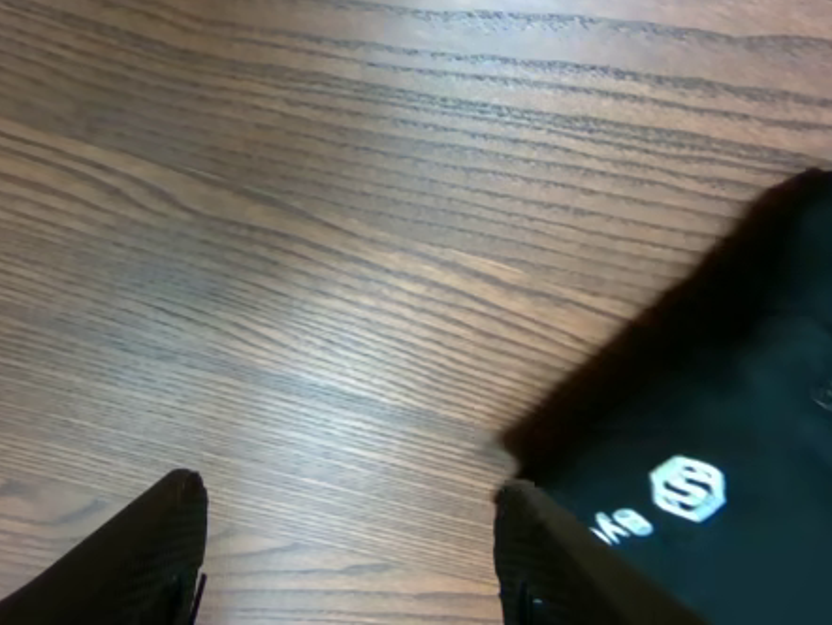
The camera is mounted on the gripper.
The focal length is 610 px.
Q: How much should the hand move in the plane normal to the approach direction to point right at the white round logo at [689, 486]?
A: Right: 13.0 cm, then down: 10.0 cm
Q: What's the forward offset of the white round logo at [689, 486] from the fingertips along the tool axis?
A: 10.6 cm
